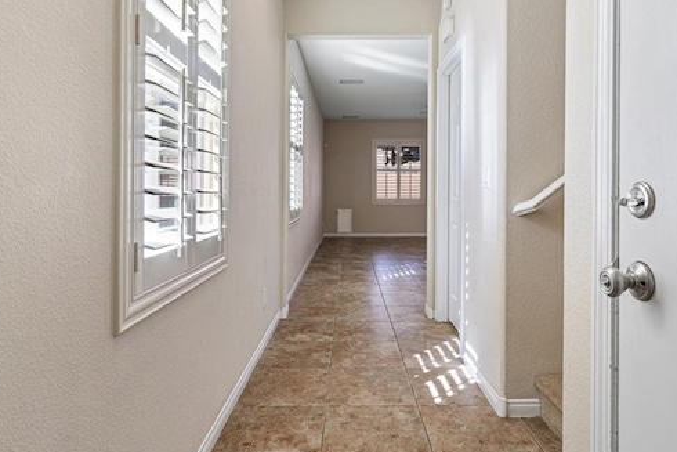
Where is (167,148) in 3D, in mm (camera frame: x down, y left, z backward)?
(-240, 525, -1350)

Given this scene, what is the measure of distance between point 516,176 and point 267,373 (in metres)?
1.78

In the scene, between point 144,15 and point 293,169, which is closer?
point 144,15

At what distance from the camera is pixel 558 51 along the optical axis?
2093mm

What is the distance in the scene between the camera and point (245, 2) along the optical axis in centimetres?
237

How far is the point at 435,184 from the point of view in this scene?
3.71 meters

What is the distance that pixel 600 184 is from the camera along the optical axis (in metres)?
1.00

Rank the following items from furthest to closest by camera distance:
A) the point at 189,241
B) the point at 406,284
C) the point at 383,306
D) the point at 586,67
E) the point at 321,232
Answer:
the point at 321,232 → the point at 406,284 → the point at 383,306 → the point at 189,241 → the point at 586,67

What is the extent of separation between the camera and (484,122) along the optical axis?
2.45 metres

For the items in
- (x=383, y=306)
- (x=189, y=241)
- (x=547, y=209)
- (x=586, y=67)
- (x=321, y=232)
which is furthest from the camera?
(x=321, y=232)

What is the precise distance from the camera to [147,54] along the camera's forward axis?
117 centimetres

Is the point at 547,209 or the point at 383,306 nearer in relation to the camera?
the point at 547,209

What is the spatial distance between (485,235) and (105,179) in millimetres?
1965

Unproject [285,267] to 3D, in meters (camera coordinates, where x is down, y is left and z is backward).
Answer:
(0.35, 0.46, -3.86)

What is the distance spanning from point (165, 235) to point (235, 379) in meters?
1.20

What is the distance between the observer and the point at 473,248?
8.92 feet

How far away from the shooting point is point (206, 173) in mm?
1726

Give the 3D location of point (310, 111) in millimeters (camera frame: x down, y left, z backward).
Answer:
(-1747, 430, -6653)

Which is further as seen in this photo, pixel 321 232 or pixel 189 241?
pixel 321 232

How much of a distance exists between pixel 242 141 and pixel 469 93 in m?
1.42

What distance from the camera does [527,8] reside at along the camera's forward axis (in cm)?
206

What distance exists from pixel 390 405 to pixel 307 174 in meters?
4.53

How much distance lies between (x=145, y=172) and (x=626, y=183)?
117cm
